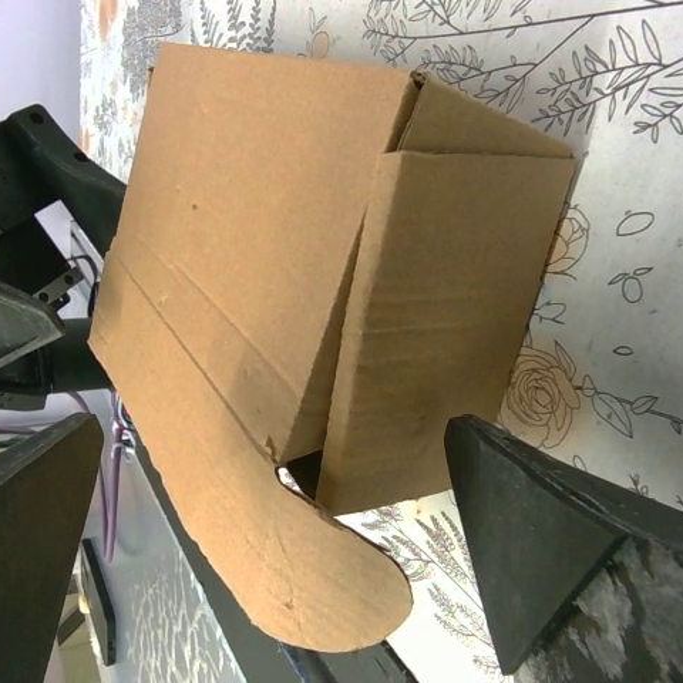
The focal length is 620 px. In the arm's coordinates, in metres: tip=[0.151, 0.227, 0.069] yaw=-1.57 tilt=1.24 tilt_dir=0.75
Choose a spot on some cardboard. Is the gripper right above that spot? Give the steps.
Cardboard: pixel (343, 205)
Where the gripper would land: (272, 424)
Offset right in the image ≈ 0.018 m
Offset up in the image ≈ 0.051 m
Image right, in the arm's axes = (cos(yaw), sin(yaw)) = (cos(-1.57), sin(-1.57)) = (0.001, -1.000)
Image up, in the arm's axes = (-sin(yaw), cos(yaw)) = (1.000, 0.001)
Move = offset right * image right + offset up * image up = 0.018 * (0.001, -1.000) + 0.051 * (1.000, 0.001) = (0.051, -0.018) m
Target = tip + move = (0.151, 0.227) + (0.051, -0.018) = (0.202, 0.209) m
Distance to move = sqrt(0.051^2 + (-0.018)^2) = 0.054 m
Lined up (within 0.02 m)? 0.054 >= 0.02, so no
